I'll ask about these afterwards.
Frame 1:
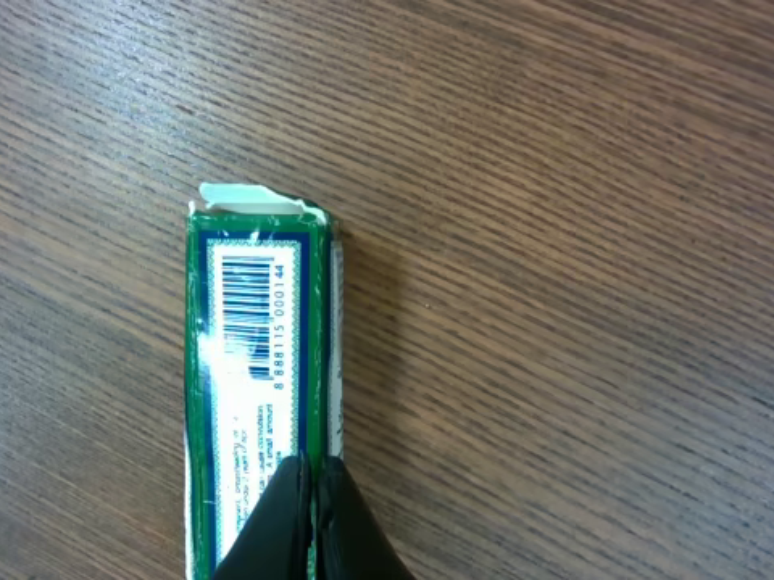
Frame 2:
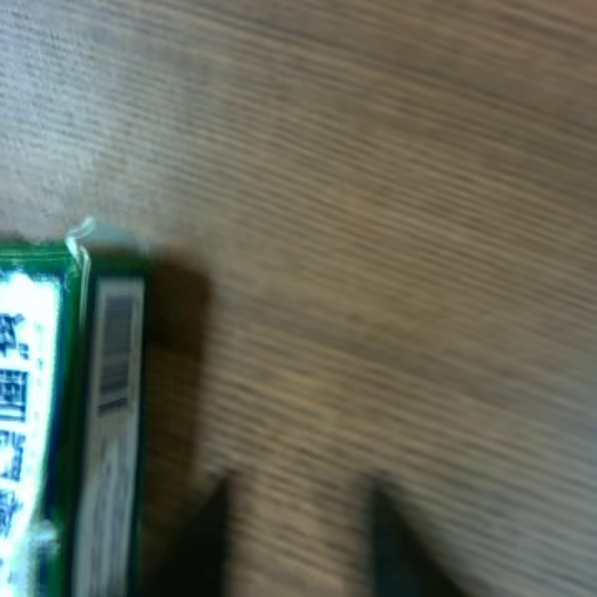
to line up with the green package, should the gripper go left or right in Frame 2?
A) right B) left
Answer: B
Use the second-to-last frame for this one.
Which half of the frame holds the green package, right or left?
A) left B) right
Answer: A
